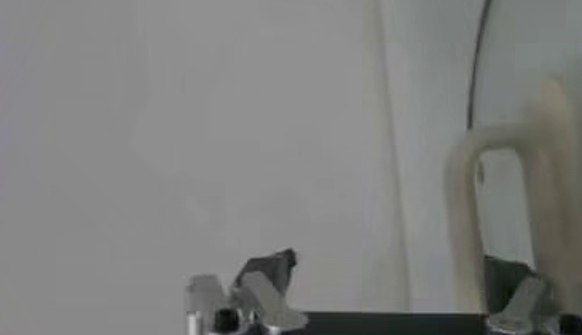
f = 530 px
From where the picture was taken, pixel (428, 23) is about 14.9 in away.
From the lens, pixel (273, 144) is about 21.5 in away.
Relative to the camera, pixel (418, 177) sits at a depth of 18.2 in.
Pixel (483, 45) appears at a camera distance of 11.5 in.
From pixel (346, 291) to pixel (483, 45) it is 13.4 in.
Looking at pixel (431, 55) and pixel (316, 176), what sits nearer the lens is pixel (431, 55).
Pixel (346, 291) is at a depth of 22.0 in.
